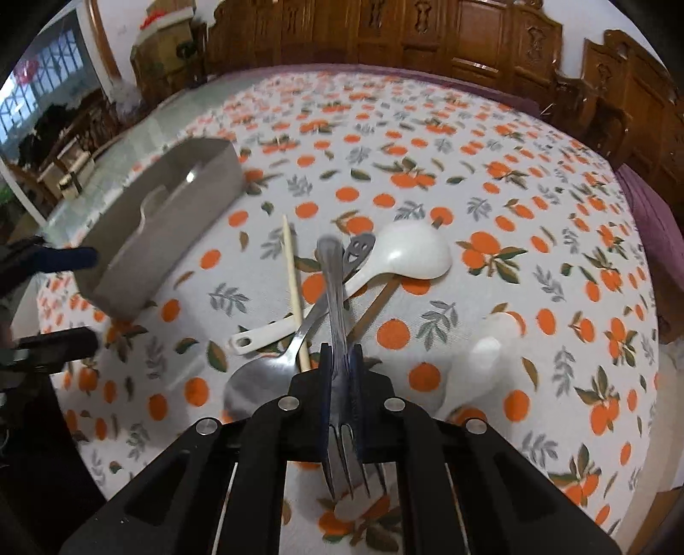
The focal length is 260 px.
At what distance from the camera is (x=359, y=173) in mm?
250

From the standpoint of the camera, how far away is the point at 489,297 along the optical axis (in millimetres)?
170

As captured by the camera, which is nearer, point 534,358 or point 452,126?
point 534,358

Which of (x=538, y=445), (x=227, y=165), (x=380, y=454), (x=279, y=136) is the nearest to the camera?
(x=380, y=454)

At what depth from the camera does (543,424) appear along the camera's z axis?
0.118m

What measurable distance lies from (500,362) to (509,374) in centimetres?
1.1

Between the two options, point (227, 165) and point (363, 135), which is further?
point (363, 135)

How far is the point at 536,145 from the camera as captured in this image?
27.9cm

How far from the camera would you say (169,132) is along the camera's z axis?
444 millimetres

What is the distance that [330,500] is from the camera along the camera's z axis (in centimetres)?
11.5

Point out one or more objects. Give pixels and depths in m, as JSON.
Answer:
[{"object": "light chopstick", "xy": [293, 273], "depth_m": 0.193}, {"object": "white ceramic spoon", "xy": [411, 252], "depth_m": 0.171}, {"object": "large metal spoon", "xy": [257, 389], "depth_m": 0.146}, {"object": "metal fork", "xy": [336, 290], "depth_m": 0.168}, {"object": "dark chopstick", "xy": [376, 303], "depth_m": 0.176}, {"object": "smiley-faced utensil", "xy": [359, 250], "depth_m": 0.193}]

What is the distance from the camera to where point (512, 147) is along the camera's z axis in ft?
0.896

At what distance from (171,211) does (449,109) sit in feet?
1.387

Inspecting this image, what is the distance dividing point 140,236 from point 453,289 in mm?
248

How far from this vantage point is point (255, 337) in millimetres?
166

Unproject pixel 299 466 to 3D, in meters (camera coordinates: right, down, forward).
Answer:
(-0.024, 0.105, 0.128)

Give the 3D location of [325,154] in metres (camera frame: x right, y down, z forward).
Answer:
(-0.017, -0.154, 0.275)

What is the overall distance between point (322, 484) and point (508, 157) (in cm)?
38.7
